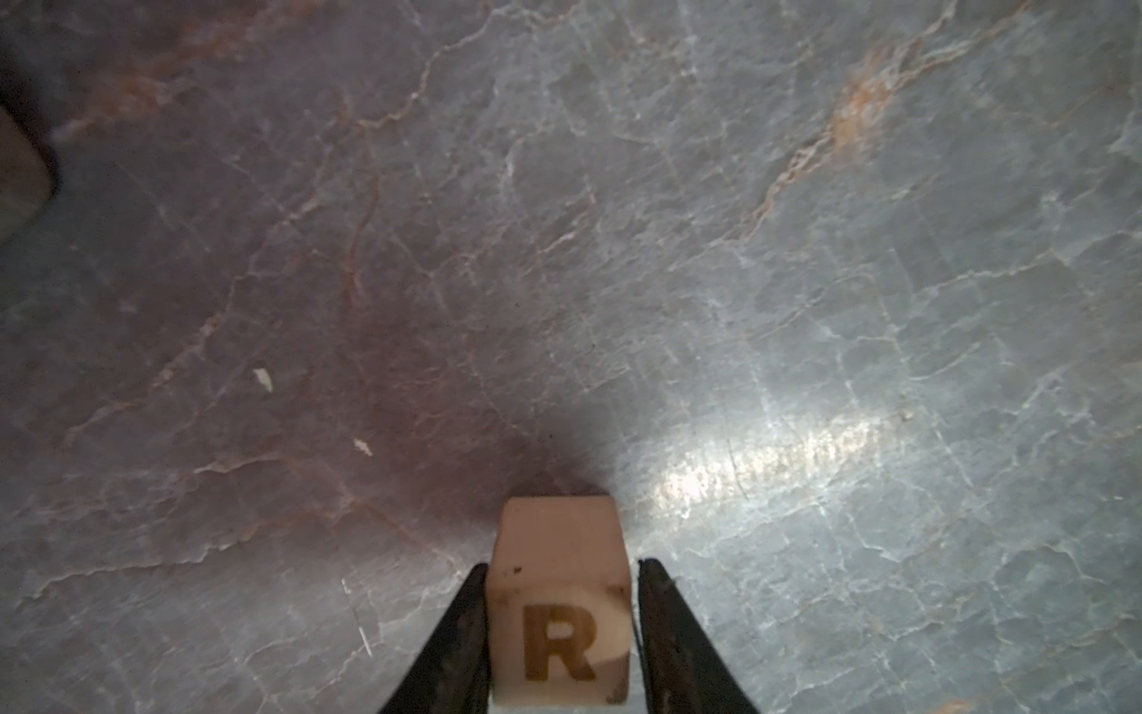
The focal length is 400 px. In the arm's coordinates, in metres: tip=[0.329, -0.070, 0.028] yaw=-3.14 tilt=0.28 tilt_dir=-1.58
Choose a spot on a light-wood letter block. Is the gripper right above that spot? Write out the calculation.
Light-wood letter block: pixel (561, 569)
Going straight down, the gripper lands at: (567, 580)
Gap right in the image ≈ -0.001 m
Gap up in the image ≈ 0.011 m
Image right, in the arm's axes = (cos(yaw), sin(yaw)) = (cos(-3.14), sin(-3.14)) = (-1.000, -0.002)
Image up, in the arm's axes = (-sin(yaw), cos(yaw)) = (0.002, -1.000)
Move = gap right × image right + gap up × image up = -0.001 × (-1.000, -0.002) + 0.011 × (0.002, -1.000) = (0.001, -0.011) m
Target = tip + move = (0.329, -0.070) + (0.001, -0.011) = (0.330, -0.081) m
Length of the move = √(0.001² + (-0.011)²) = 0.011 m
Lined up (within 0.02 m)? 0.011 < 0.02, so yes
